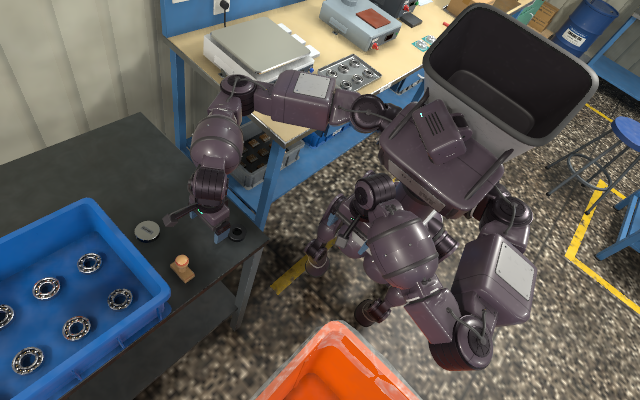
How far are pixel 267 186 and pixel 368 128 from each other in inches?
24.95

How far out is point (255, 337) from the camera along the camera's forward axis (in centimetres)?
167.1

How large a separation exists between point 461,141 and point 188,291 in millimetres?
740

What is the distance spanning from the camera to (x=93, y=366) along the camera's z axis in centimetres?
78.2

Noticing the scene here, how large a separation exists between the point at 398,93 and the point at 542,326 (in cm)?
175.5

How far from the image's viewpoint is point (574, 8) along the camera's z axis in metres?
4.298

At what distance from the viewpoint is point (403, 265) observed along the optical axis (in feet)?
2.325

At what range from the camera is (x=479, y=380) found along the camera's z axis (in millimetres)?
1825

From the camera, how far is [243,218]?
1.090 m

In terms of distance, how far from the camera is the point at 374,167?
2511 millimetres

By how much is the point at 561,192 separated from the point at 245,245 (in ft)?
9.133

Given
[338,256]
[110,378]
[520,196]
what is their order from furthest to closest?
[520,196] > [338,256] > [110,378]

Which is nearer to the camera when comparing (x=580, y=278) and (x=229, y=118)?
(x=229, y=118)

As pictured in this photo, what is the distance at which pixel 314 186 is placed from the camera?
2.277m

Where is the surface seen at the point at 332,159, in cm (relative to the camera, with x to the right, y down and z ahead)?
(7.2, -23.5, 216.8)

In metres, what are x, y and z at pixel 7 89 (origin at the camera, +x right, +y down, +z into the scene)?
(-1.015, -0.359, 1.215)

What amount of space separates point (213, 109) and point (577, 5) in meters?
5.011

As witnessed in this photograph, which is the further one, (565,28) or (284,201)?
(565,28)

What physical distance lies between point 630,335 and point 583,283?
0.361 metres

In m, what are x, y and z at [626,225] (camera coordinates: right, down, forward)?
(2.098, 0.175, 2.560)

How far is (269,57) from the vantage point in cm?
137.0

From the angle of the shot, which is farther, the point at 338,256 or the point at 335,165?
the point at 335,165

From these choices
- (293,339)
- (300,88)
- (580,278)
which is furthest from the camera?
(580,278)
